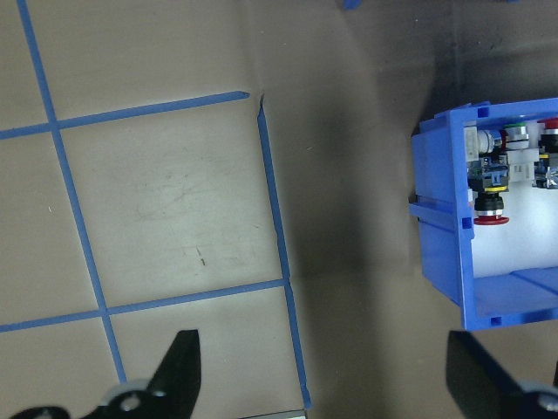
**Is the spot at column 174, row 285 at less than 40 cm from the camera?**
No.

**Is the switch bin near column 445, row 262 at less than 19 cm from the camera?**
No.

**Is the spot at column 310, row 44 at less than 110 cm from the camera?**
Yes.

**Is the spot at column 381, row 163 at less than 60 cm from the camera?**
Yes.

